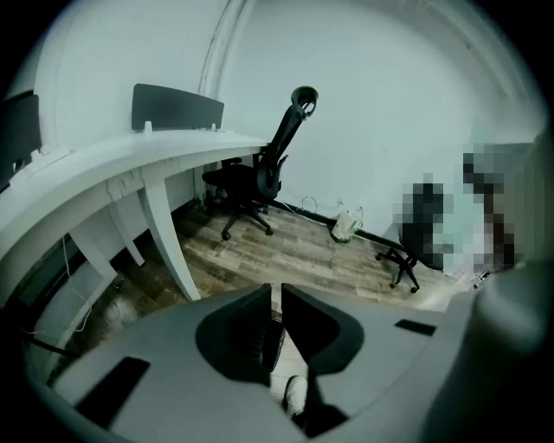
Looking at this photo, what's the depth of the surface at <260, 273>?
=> Around 871 millimetres.
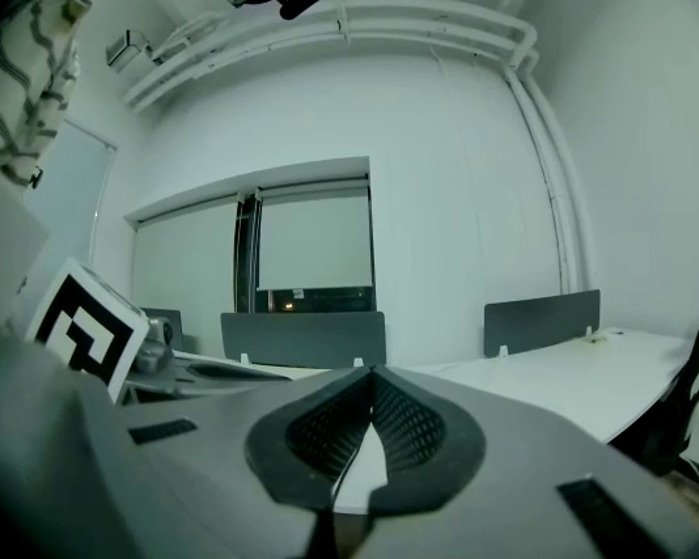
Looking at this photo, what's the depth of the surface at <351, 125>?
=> Around 940 millimetres.
